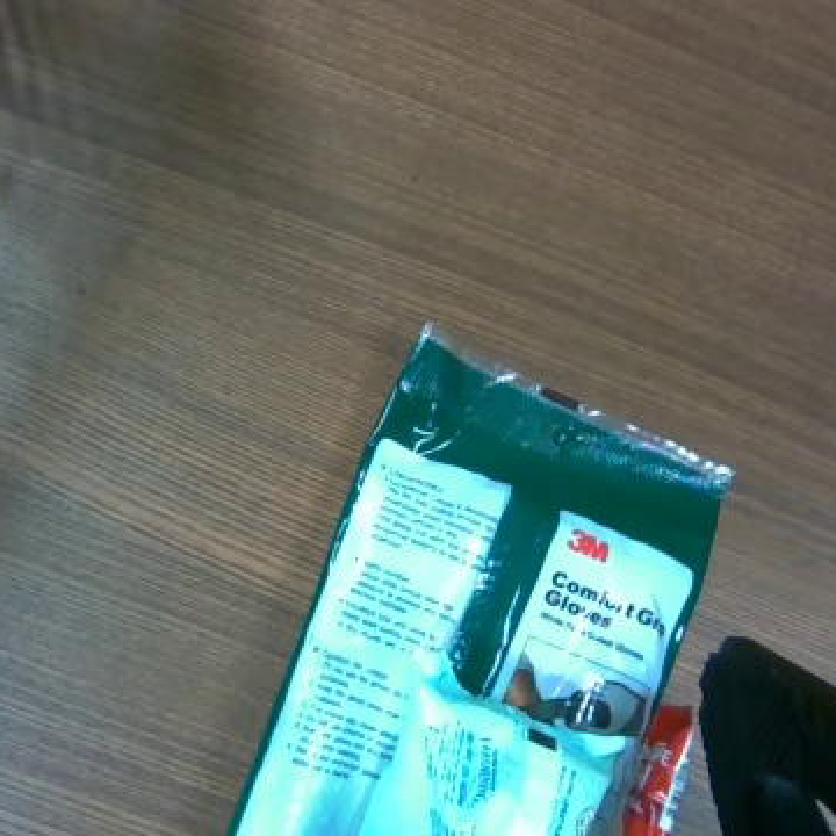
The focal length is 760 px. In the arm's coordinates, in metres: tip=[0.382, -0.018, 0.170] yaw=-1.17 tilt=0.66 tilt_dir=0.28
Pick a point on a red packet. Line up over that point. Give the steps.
Red packet: at (651, 804)
Where the gripper would land: (259, 610)
Error right in the picture ≈ 0.129 m
Error up in the picture ≈ -0.060 m
Picture right, in the arm's axes = (cos(yaw), sin(yaw)) = (cos(-1.17), sin(-1.17)) = (0.390, -0.921)
Picture up, in the arm's axes = (-sin(yaw), cos(yaw)) = (0.921, 0.390)
Move = error right × picture right + error up × picture up = 0.129 × (0.390, -0.921) + (-0.060) × (0.921, 0.390) = (-0.005, -0.142) m
Target = tip + move = (0.382, -0.018) + (-0.005, -0.142) = (0.377, -0.160) m
Length of the move = √((-0.005)² + (-0.142)²) = 0.142 m
Already lined up (within 0.02 m)? 0.142 ≥ 0.02, so no
